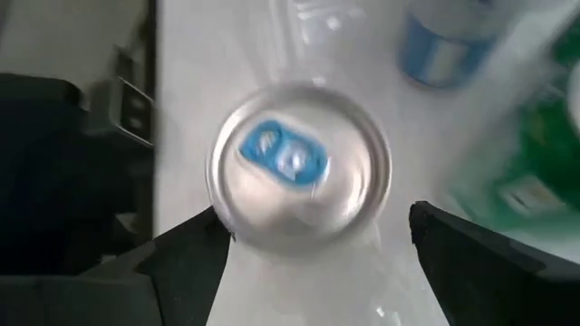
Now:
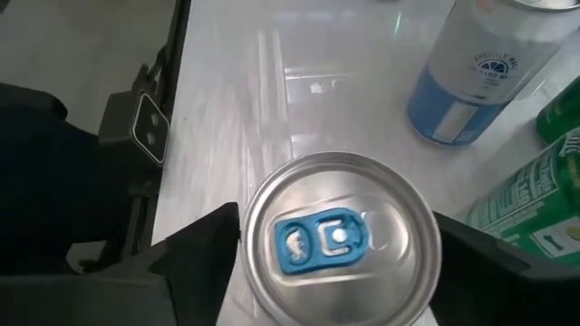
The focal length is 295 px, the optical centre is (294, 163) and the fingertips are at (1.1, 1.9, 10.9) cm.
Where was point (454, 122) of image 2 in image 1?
[443, 63]
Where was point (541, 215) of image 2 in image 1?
[507, 172]
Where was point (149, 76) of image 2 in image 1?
[129, 58]
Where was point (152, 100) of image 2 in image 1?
[134, 82]
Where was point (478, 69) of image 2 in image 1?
[463, 3]
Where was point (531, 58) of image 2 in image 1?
out of view
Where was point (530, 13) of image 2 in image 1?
out of view
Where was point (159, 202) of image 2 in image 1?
[157, 180]
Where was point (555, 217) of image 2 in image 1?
[518, 175]
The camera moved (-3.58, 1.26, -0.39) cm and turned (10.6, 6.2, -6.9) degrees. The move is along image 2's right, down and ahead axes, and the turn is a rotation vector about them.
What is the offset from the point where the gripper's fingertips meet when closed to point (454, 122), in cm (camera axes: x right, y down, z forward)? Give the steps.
In image 1: (443, 63)
Lens distortion: small
Corrected for the turn = (443, 63) rotated by (-10.6, -6.2, 6.9) degrees = (407, 139)
Parallax in x = 407 - 454 = -47 px
Pixels from centre = 407 - 294 = 113 px
Depth = (focal length * move right - pixels from centre * move ahead) / parallax = (295 * (-3.58) - 113 * (-0.39)) / (-47) = (-1056.1 - (-44.07)) / (-47) = -1012.03 / (-47) = 21.5 cm
Right of the camera = (x - centre x) * depth / focal length = (454 - 294) * 21.5 / 295 = 11.7 cm
Down from the camera = (y - centre y) * depth / focal length = (122 - 163) * 21.5 / 295 = -3.0 cm
From the fingertips = (right, down, depth) - fingertips = (11.7, -3.0, 21.5) - (1.1, 1.9, 10.9) = (10.6, -4.9, 10.6) cm
If I closed now, would that point be between the fingertips? no
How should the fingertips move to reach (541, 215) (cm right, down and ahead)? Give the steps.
In image 1: (507, 172)
Lens distortion: small
Corrected for the turn = (507, 172) rotated by (-10.6, -6.2, 6.9) degrees = (462, 248)
Parallax in x = 462 - 541 = -79 px
Pixels from centre = 462 - 294 = 168 px
Depth = (focal length * move right - pixels from centre * move ahead) / parallax = (295 * (-3.58) - 168 * (-0.39)) / (-79) = (-1056.1 - (-65.52)) / (-79) = -990.58 / (-79) = 12.5 cm
Right of the camera ≈ 10.6 cm
Down from the camera ≈ 2.3 cm
From the fingertips = (right, down, depth) - fingertips = (10.6, 2.3, 12.5) - (1.1, 1.9, 10.9) = (9.5, 0.4, 1.6) cm
If I closed now, would that point be between the fingertips? no
